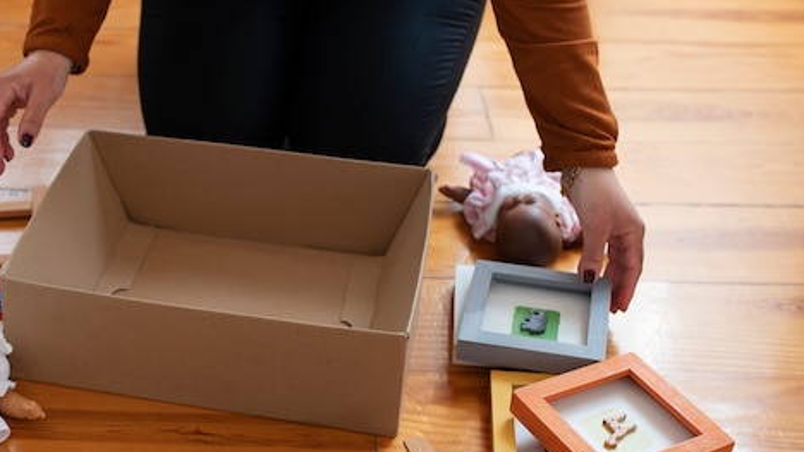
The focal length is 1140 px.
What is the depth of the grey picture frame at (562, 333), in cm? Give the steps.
Opposite edges: (456, 320), (609, 320)
True size ≈ 15.6 cm
Apparent size = 609 − 456 = 153 px
Distance from the camera = focal length × true size ÷ apparent size = 1140 × 15.6 ÷ 153 = 116.2 cm
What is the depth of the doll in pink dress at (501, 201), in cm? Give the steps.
Opposite edges: (439, 191), (562, 191)
True size ≈ 14.5 cm
Apparent size = 562 − 439 = 123 px
Distance from the camera = focal length × true size ÷ apparent size = 1140 × 14.5 ÷ 123 = 134.4 cm
